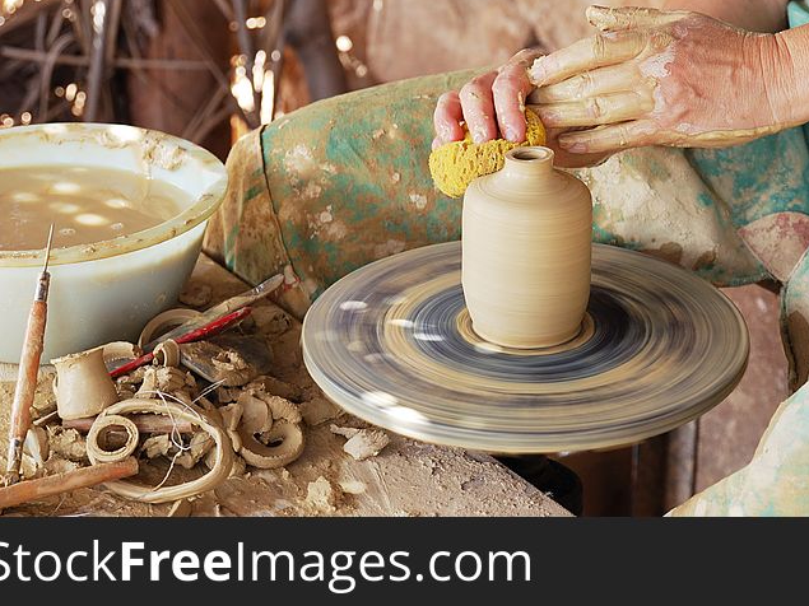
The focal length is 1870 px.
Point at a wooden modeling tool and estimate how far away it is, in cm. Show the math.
Location: (28, 369)
Endpoints: (10, 484), (54, 224)
Apparent size = sqrt((54 - 10)**2 + (484 - 224)**2) = 264 px
Actual size ~ 17.3 cm
Depth = focal length * actual size / apparent size = 1870 * 17.3 / 264 = 122.5 cm
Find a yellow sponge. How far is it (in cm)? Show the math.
Location: (477, 158)
Endpoints: (433, 178), (544, 126)
Apparent size = sqrt((544 - 433)**2 + (178 - 126)**2) = 123 px
Actual size ~ 8.3 cm
Depth = focal length * actual size / apparent size = 1870 * 8.3 / 123 = 126.2 cm
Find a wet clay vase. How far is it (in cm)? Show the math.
Location: (526, 251)
Endpoints: (524, 348), (531, 147)
Apparent size = sqrt((531 - 524)**2 + (348 - 147)**2) = 201 px
Actual size ~ 13.4 cm
Depth = focal length * actual size / apparent size = 1870 * 13.4 / 201 = 124.7 cm
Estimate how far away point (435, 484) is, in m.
1.221
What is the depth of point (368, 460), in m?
1.250
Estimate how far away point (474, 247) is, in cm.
125.3
